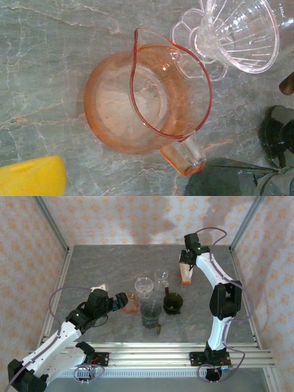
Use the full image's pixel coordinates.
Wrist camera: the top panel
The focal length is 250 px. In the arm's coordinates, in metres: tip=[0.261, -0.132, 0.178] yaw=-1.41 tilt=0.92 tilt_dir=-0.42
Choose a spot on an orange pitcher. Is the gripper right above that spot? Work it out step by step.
Orange pitcher: pixel (146, 106)
Spot straight below the gripper: (81, 155)
Error right in the picture ~ 0.063 m
Error up in the picture ~ 0.050 m
Picture right, in the arm's axes = (cos(yaw), sin(yaw)) = (cos(-1.41), sin(-1.41)) = (0.160, -0.987)
Picture up, in the arm's axes = (-sin(yaw), cos(yaw)) = (0.987, 0.160)
Move = error right * picture right + error up * picture up = 0.063 * (0.160, -0.987) + 0.050 * (0.987, 0.160) = (0.059, -0.054) m
Goal = tip + move = (0.261, -0.132) + (0.059, -0.054) = (0.320, -0.186) m
Distance to move = sqrt(0.059**2 + (-0.054)**2) = 0.080 m
Lined up (within 0.02 m)? 0.080 >= 0.02, so no
